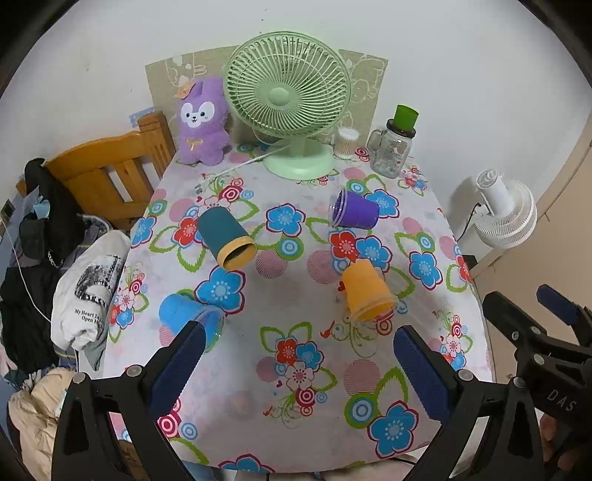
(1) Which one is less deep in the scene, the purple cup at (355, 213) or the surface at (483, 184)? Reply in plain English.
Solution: The nearer one is the purple cup at (355, 213).
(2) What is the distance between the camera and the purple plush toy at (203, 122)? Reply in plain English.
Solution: 42.3 cm.
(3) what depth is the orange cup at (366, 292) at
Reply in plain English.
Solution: Close to 29.8 cm.
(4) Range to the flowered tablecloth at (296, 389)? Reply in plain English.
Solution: 28.1 cm, roughly.
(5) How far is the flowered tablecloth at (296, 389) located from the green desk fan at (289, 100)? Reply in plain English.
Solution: approx 43.1 cm
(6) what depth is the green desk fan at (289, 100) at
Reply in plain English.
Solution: Roughly 29.6 cm.
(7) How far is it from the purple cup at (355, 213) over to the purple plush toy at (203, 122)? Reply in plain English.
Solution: 39.7 cm
